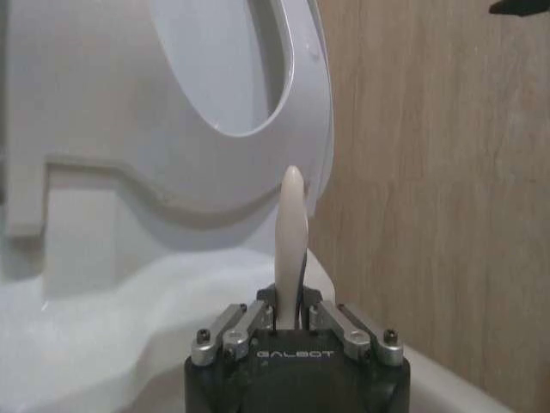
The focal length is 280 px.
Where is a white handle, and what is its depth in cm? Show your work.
Location: (290, 232)
Edges: (275, 247), (307, 248)
Span in pixels = √((307 - 275)² + (248 - 247)²) = 32 px
Physical span ≈ 2.2 cm
Depth = focal length × physical span / span in pixels = 280 × 2.2 / 32 = 19.2 cm
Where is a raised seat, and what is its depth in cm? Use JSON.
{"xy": [172, 172], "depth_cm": 27.4}
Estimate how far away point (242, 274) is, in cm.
34.2
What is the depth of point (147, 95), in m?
0.25
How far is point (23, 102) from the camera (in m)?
0.19
